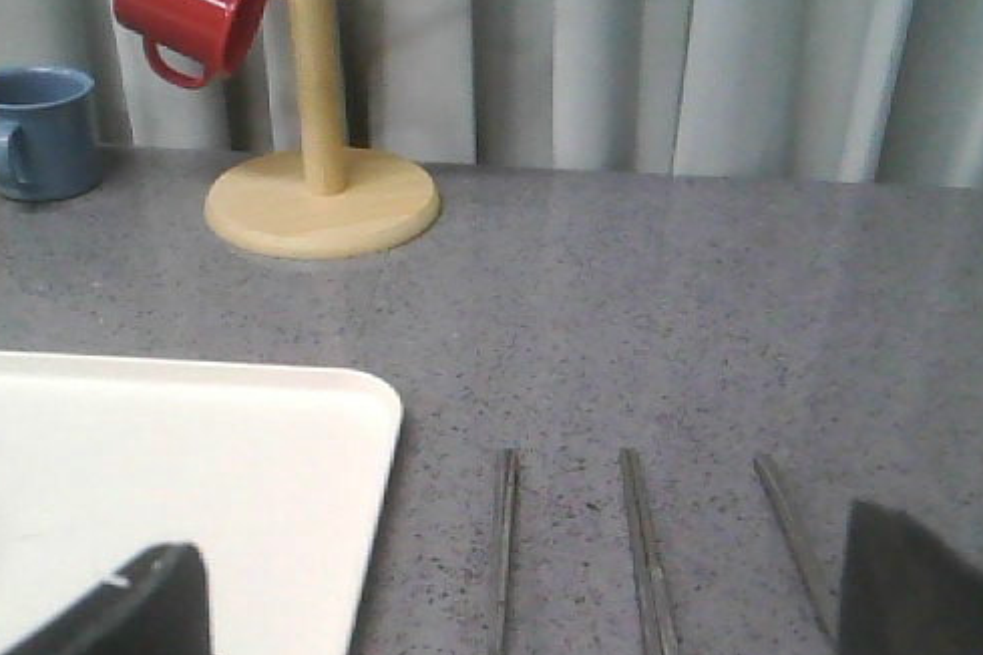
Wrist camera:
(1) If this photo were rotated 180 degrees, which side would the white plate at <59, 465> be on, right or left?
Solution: right
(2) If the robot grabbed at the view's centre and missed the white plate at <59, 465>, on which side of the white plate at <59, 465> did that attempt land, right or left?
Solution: right
